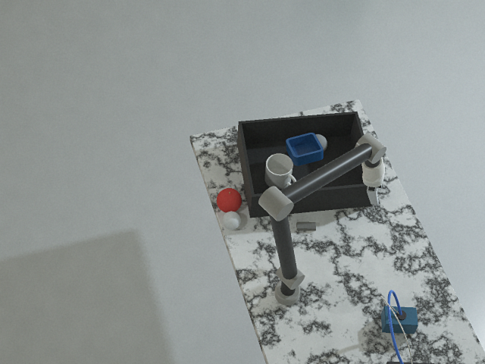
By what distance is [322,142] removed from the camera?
2804mm

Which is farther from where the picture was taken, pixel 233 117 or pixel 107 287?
pixel 233 117

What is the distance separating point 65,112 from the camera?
12.554ft

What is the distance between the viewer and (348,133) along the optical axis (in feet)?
9.497

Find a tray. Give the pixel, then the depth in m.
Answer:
(305, 149), 2.764 m

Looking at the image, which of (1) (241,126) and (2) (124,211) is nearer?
(1) (241,126)

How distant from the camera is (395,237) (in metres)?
2.678

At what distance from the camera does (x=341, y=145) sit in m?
2.878

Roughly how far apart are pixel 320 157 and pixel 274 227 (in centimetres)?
67.4

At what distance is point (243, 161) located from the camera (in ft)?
8.949

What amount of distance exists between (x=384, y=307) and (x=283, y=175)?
53.3 cm

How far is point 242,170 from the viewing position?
9.160ft

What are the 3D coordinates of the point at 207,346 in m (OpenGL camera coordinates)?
(-0.134, -0.622, -3.206)

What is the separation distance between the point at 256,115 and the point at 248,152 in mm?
1036

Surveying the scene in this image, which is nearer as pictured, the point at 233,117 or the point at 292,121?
the point at 292,121

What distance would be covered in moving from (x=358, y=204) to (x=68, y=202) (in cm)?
137.9

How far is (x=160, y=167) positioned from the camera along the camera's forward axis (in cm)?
367.2

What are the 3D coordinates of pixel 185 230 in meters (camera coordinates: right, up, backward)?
(-0.236, -0.199, -3.496)

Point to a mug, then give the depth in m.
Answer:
(279,171), 2.799 m
